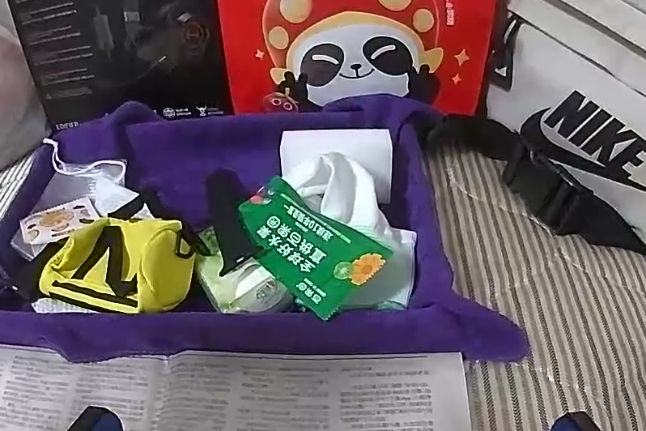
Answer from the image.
Looking at the picture, what's the actual width of the green packet? Tell me briefly.
=> About 4.9 centimeters, judging by the image.
At what distance from the camera does the purple cloth tray located at 171,159 appear? Tell me briefly.
=> Estimated at 41.0 centimeters.
